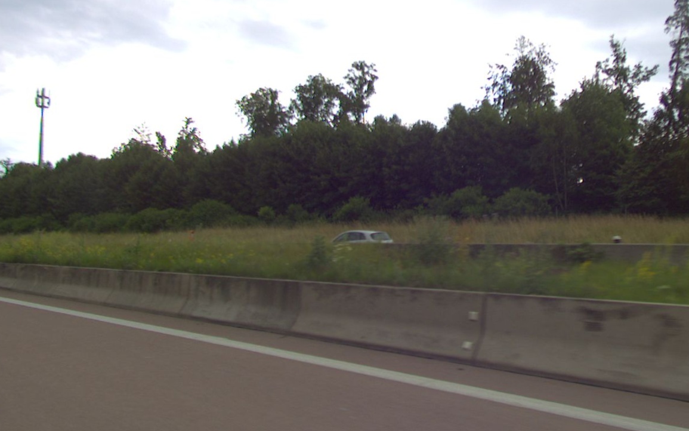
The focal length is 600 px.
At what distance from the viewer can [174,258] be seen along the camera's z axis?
14.3 m

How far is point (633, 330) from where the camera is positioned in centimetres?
544

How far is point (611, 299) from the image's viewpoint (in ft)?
19.0

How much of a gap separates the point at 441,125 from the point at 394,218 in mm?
10229

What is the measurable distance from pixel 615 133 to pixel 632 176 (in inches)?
209

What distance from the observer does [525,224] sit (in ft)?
122

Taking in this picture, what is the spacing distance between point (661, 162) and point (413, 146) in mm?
22158

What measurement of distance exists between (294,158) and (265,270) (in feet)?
181

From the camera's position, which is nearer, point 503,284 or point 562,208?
point 503,284

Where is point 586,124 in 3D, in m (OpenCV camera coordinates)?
(19.71, -7.24, 46.59)

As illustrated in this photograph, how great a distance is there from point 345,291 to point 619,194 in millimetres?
36690

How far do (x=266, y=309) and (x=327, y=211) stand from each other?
186 ft

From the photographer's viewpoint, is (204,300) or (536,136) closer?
(204,300)

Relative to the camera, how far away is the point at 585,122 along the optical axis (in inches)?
1789

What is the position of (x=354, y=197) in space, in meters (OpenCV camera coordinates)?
(1.20, -1.88, 63.48)

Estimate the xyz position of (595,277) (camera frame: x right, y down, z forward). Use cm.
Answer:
(307, 74, 693)

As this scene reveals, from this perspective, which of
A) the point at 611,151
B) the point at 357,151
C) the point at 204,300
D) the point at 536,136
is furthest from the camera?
the point at 357,151

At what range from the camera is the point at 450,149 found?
49.5 m

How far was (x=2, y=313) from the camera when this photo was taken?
13.9 m

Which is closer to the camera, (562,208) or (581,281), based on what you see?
(581,281)

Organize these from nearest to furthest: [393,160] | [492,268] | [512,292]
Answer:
[512,292] → [492,268] → [393,160]

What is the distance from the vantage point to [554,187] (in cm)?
4623

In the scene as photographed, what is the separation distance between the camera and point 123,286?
558 inches
